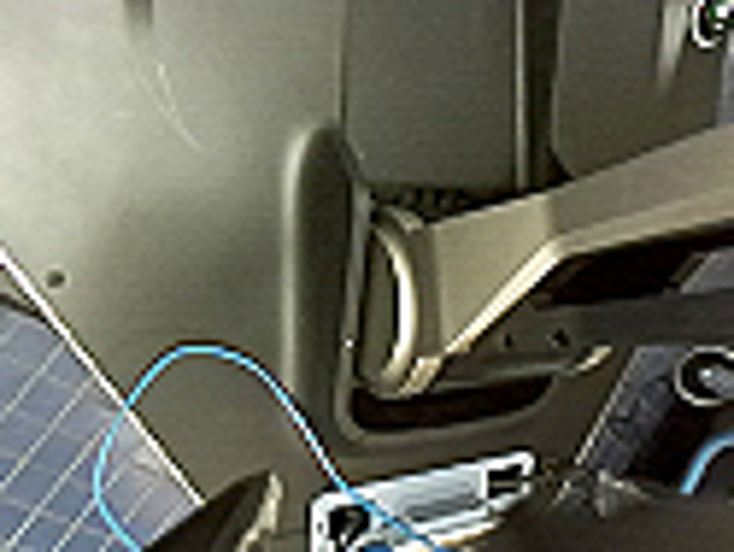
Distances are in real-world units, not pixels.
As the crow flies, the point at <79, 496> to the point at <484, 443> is 22 inches.
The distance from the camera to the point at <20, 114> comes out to 11 inches.
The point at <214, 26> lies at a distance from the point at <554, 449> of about 18 inches.
